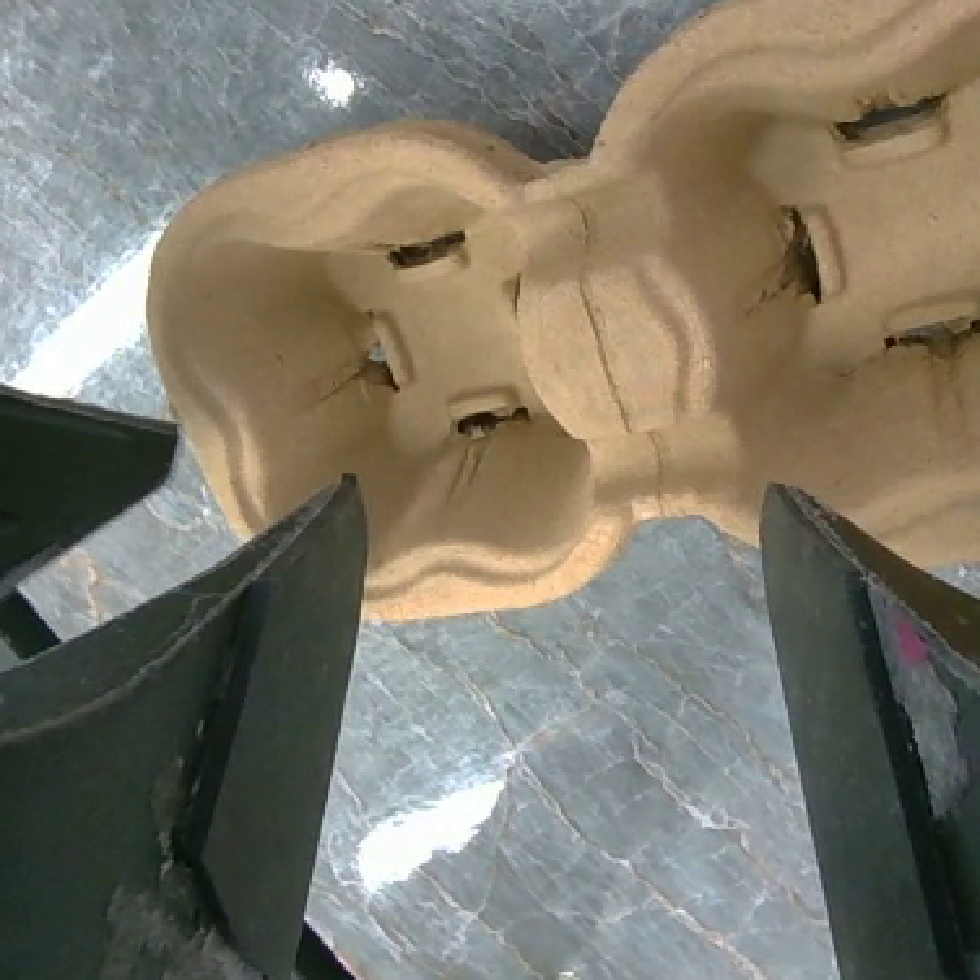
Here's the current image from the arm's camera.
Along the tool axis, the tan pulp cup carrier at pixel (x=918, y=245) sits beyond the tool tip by 0.065 meters.
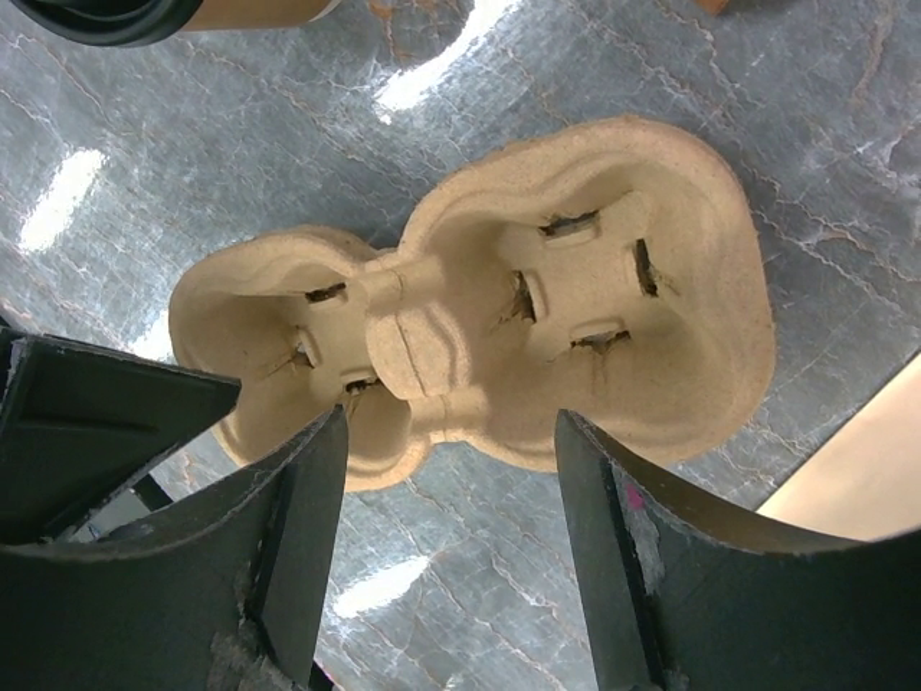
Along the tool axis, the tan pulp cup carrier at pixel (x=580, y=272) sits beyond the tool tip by 0.073 meters.
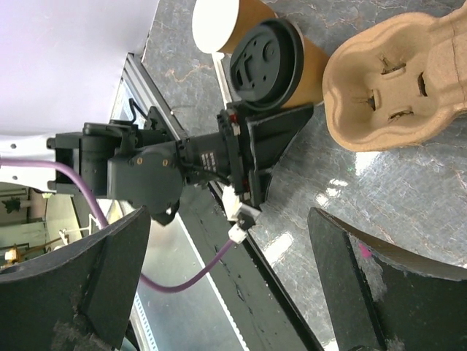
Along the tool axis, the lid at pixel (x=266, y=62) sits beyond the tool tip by 0.169 meters.
